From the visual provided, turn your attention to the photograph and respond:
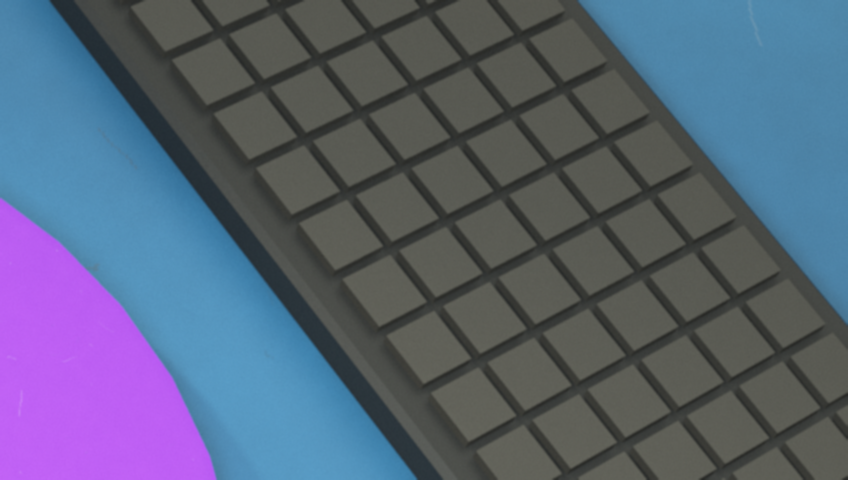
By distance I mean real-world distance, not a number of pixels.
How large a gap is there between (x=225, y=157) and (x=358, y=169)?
3.5cm

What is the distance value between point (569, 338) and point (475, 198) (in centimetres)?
4.6

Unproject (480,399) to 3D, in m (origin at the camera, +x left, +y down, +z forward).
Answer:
(-0.014, 0.040, 0.885)

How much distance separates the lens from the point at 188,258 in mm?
904

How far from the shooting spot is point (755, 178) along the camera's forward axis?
38.35 inches

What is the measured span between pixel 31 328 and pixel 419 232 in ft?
0.362

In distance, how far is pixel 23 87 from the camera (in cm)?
91.9

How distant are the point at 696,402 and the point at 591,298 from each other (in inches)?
1.52

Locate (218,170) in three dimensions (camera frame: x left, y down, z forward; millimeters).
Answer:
(53, -18, 905)

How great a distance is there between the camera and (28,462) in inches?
33.34

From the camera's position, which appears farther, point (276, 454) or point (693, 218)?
point (693, 218)

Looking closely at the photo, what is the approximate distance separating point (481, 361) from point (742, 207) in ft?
0.319

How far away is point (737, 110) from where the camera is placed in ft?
3.235

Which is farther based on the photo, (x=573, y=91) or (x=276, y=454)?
(x=573, y=91)

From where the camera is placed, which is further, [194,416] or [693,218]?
[693,218]

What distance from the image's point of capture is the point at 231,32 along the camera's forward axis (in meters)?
0.931

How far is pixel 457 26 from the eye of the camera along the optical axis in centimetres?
95.1

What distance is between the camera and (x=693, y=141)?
956 millimetres

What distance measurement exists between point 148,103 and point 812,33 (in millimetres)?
208

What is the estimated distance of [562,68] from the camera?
37.53 inches

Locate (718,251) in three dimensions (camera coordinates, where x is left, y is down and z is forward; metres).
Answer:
(-0.078, 0.003, 0.934)
